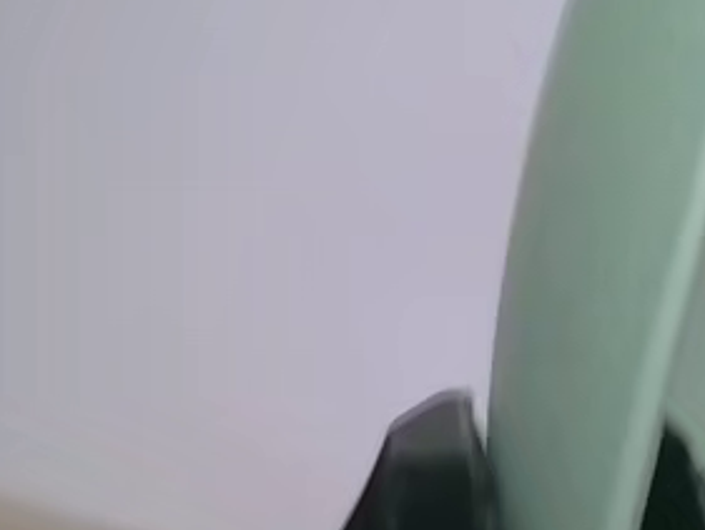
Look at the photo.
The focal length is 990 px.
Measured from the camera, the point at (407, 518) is 6.5 cm away.
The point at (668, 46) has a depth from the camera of 6.2 cm.
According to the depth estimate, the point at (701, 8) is 6.2 cm from the camera.
